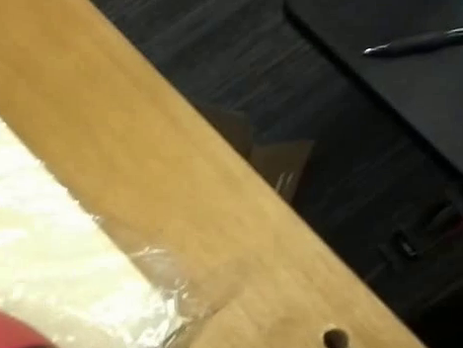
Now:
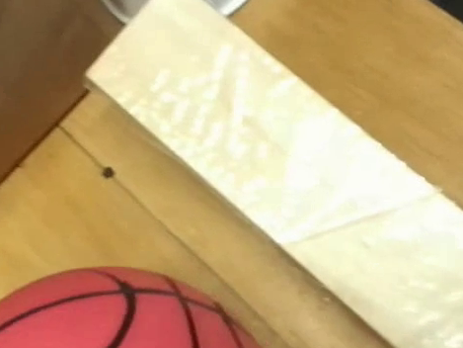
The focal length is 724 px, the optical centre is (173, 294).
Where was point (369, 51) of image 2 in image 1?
[13, 26]
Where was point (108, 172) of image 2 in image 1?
out of view
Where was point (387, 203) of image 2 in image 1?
out of view
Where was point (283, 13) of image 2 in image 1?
out of view
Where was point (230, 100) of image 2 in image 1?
out of view
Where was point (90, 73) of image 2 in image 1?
out of view
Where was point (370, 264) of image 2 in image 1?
out of view
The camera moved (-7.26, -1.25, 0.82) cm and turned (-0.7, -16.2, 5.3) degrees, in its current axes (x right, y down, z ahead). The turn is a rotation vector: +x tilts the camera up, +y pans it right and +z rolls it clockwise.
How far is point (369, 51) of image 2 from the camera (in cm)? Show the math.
Same point in image 1: (13, 26)
Lens distortion: small
Corrected for the turn = (13, 26) rotated by (0.7, 16.2, -5.3) degrees = (196, 29)
Parallax in x = 196 - 369 = -173 px
Pixels from centre = 196 - 173 = 23 px
Depth = (focal length * move right - pixels from centre * move ahead) / parallax = (724 * (-7.26) - 23 * 0.82) / (-173) = (-5256.24 - 18.86) / (-173) = -5275.1 / (-173) = 30.5 cm
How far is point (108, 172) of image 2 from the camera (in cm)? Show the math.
Same point in image 1: out of view, so can't triangulate
Estimated depth ≈ 33.2 cm
